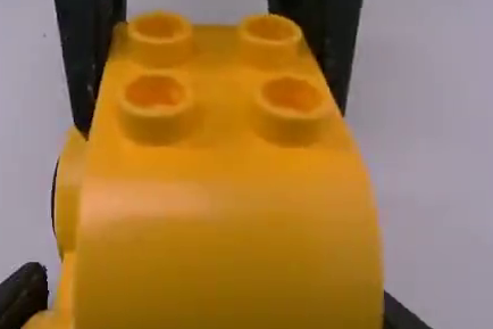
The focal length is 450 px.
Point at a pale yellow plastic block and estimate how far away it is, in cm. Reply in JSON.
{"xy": [227, 245], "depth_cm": 4.8}
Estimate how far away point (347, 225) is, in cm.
4.8
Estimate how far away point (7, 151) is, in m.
0.142
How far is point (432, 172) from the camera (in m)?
0.132
